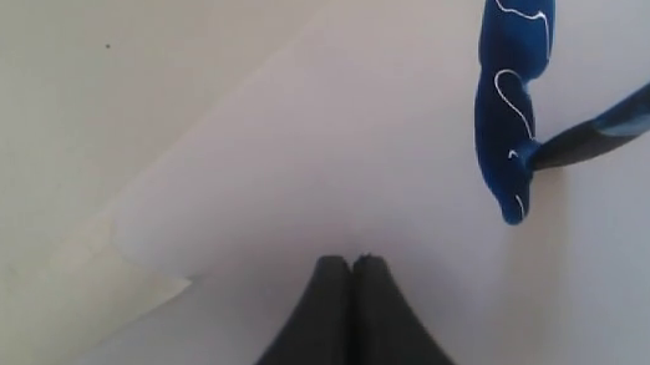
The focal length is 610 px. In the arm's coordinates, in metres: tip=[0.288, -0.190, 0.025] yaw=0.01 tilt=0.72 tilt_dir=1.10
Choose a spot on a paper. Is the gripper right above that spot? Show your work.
Paper: at (369, 117)
Going straight down, the gripper lands at: (324, 303)
Error right in the image: about 0.012 m
Error up in the image: about 0.043 m
Image right, in the arm's axes = (cos(yaw), sin(yaw)) = (cos(0.01), sin(0.01)) = (1.000, 0.010)
Image up, in the arm's axes = (-sin(yaw), cos(yaw)) = (-0.010, 1.000)
Move = error right * image right + error up * image up = 0.012 * (1.000, 0.010) + 0.043 * (-0.010, 1.000) = (0.012, 0.043) m
New position = tip + move = (0.288, -0.190) + (0.012, 0.043) = (0.300, -0.147) m
Length of the move = sqrt(0.012^2 + 0.043^2) = 0.045 m
Lined up (within 0.02 m)? 0.045 >= 0.02, so no
